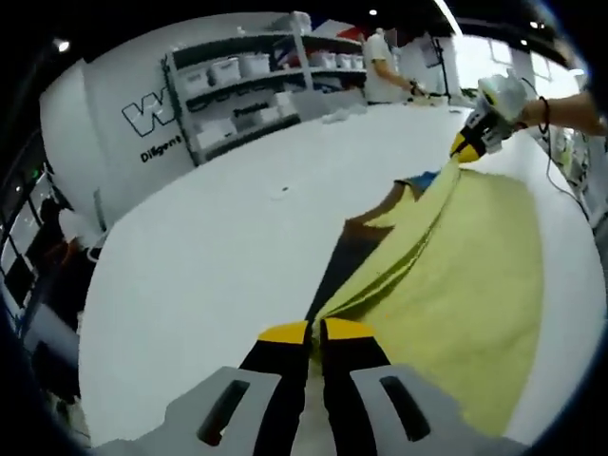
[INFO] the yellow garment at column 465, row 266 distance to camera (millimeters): 135
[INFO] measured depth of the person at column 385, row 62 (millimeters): 1082
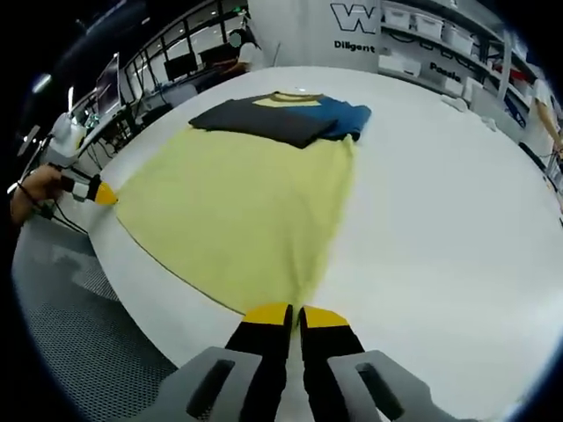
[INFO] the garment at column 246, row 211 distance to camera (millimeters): 171
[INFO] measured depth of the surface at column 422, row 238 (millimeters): 139
